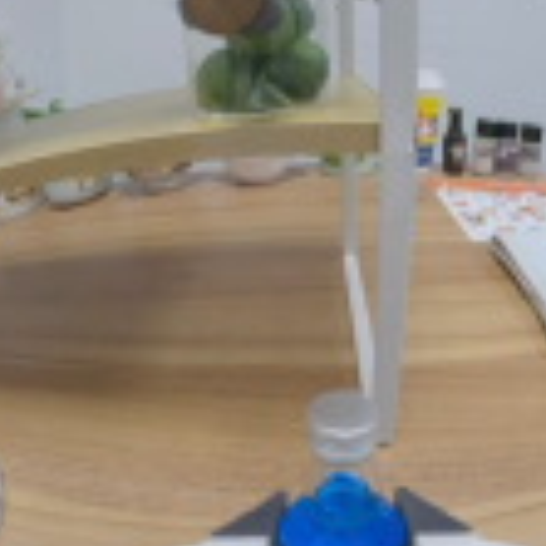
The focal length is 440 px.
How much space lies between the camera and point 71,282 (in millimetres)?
390

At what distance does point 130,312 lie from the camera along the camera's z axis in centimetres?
33.5

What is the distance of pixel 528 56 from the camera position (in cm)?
161.1

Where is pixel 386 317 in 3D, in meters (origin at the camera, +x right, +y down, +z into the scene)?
(0.043, 0.017, 0.159)

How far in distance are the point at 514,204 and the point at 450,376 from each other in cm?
33.0

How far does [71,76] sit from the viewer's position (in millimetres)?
1834

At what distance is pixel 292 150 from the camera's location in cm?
13.3

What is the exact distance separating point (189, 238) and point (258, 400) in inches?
9.67

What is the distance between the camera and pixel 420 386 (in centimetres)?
23.8

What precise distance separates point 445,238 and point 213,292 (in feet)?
0.748

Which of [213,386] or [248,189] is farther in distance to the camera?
[248,189]

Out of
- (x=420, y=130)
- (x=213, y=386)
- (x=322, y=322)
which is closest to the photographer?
(x=213, y=386)

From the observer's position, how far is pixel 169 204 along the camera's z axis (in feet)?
1.784

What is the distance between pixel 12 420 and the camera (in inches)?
9.30

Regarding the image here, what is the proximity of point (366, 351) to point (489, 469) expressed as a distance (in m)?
0.108

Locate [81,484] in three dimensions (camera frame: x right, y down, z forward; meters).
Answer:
(-0.108, 0.111, 0.195)

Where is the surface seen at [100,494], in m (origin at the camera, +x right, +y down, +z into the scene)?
(-0.094, 0.113, 0.190)

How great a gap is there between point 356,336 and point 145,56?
1966 millimetres

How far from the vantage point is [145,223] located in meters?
0.495

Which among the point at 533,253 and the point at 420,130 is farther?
the point at 420,130

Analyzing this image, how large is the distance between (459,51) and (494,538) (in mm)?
2040

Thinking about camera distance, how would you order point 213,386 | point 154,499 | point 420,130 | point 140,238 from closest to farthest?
point 154,499 < point 213,386 < point 140,238 < point 420,130

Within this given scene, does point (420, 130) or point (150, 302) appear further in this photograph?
point (420, 130)
